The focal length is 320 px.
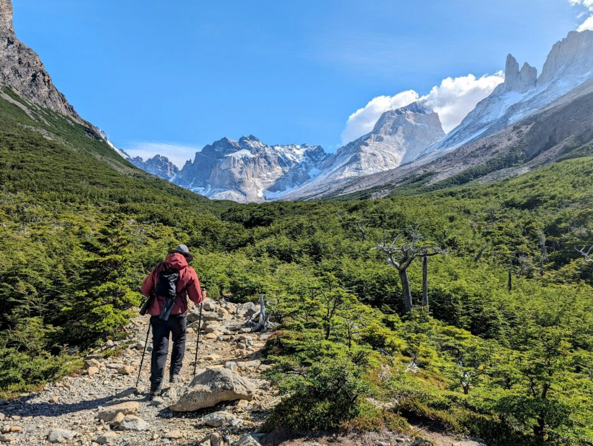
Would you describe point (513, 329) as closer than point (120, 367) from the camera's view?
No

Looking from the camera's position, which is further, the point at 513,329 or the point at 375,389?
the point at 513,329

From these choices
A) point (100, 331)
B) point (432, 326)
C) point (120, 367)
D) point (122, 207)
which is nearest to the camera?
point (120, 367)

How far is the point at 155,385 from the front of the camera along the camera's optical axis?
18.3ft

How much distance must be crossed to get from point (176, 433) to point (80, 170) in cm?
8356

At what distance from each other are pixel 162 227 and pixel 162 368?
37.6 metres

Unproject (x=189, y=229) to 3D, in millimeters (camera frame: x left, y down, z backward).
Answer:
(13938, 869, -41388)

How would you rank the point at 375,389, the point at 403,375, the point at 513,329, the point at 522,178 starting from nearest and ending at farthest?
the point at 375,389 < the point at 403,375 < the point at 513,329 < the point at 522,178

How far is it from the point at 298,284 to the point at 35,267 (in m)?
10.2

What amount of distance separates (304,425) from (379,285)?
15219mm

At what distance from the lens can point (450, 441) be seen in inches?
173

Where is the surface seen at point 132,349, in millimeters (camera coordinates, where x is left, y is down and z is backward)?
(4361, 3372, -8490)

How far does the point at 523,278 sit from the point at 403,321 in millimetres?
17387

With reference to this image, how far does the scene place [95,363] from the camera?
7205 mm

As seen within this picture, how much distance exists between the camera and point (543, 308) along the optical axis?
15.7 meters

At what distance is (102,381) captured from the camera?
656 centimetres

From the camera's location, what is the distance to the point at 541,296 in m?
19.7

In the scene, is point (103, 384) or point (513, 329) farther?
point (513, 329)

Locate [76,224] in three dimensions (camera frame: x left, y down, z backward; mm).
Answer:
(22373, 174, -32459)

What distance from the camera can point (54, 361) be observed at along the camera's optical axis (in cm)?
667

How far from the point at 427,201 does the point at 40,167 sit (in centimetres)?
7600

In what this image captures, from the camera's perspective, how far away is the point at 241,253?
29478 millimetres

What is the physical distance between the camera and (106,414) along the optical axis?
4.82m
